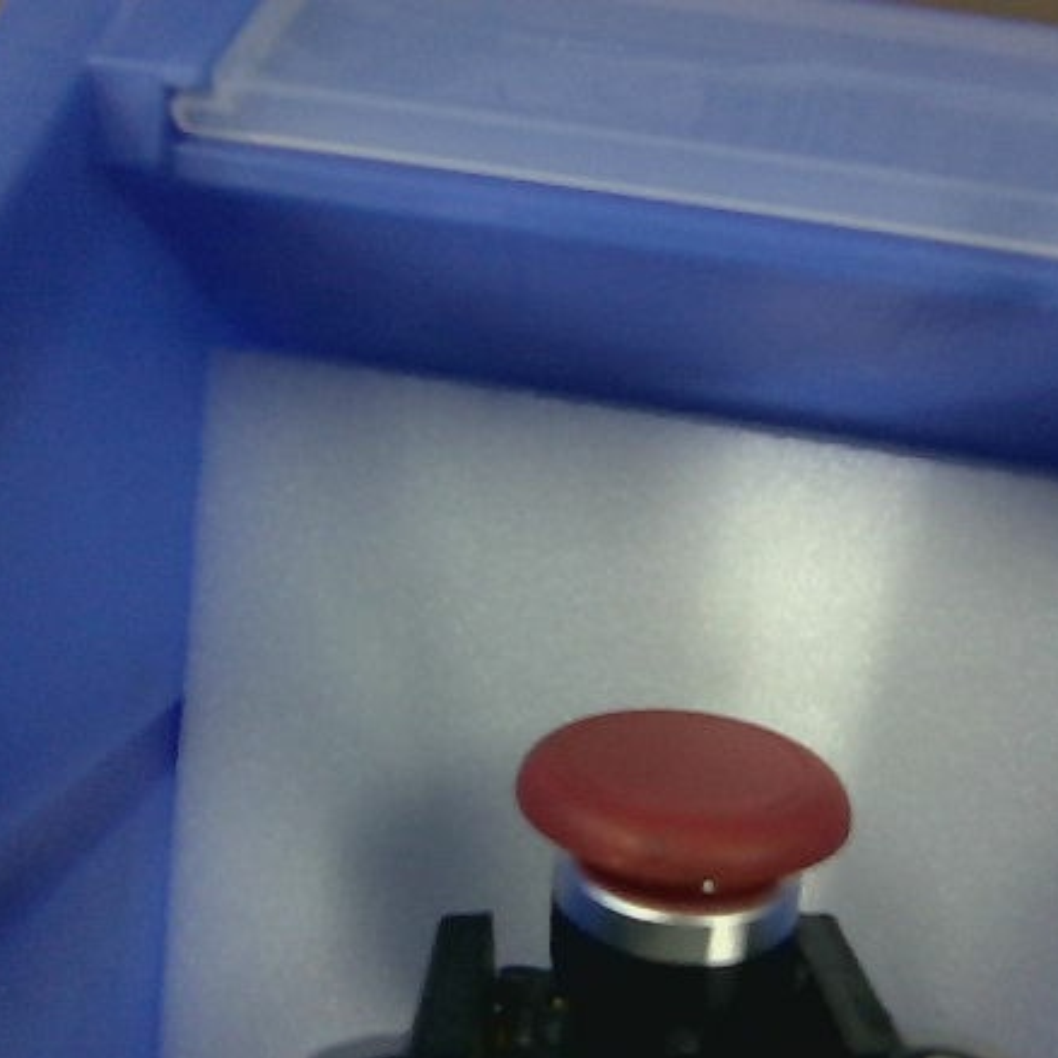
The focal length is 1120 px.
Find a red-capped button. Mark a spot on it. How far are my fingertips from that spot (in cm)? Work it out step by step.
Where the fingertips would meet: at (636, 982), depth ~ 16.0 cm
Red-capped button: at (680, 806), depth ~ 12.6 cm
Forward = object depth - fingertip depth = 12.6 - 16.0 = -3.4 cm
Right of the fingertips ~ 0.2 cm
Down from the fingertips ~ -3.2 cm
Distance = sqrt(forward**2 + right**2 + down**2) = sqrt((-3.4)**2 + 0.2**2 + (-3.2)**2) = 4.7 cm
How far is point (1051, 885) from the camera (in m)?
0.164
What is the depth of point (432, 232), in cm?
12.0
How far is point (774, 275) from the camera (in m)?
0.118
